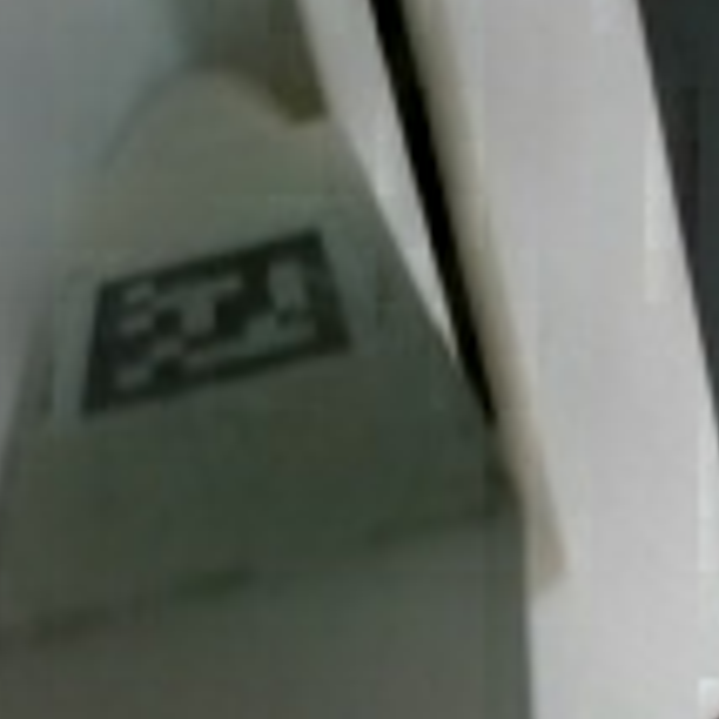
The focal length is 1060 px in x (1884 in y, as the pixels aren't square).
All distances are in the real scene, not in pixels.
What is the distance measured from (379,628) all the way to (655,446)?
0.244 ft

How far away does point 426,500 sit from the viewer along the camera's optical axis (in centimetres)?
6.4

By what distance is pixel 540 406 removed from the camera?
0.410 ft

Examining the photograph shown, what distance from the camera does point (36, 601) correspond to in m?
0.06

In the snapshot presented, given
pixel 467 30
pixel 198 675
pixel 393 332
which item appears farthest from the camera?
pixel 467 30

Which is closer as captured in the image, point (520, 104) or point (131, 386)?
point (131, 386)

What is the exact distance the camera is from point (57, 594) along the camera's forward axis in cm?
6.1

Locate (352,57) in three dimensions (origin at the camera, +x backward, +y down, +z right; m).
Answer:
(-0.122, -0.020, -0.001)

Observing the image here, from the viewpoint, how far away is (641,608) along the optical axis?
0.13 metres

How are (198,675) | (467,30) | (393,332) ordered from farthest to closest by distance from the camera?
(467,30), (393,332), (198,675)

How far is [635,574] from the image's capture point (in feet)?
0.43

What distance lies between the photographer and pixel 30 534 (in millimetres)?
66

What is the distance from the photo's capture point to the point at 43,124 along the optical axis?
0.444 ft

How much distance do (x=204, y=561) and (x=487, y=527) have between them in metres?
0.02

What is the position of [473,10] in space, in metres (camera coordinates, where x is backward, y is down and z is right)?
(-0.116, -0.021, 0.012)

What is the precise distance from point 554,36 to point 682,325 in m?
0.03

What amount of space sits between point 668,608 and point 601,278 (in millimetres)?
25

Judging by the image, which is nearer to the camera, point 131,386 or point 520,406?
point 131,386

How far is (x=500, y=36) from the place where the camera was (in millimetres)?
117

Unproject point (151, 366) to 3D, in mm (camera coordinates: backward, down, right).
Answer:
(-81, 0, -16)

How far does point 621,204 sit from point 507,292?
1.4 centimetres

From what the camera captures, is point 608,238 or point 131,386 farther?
point 608,238

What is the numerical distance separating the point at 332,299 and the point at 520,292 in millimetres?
41
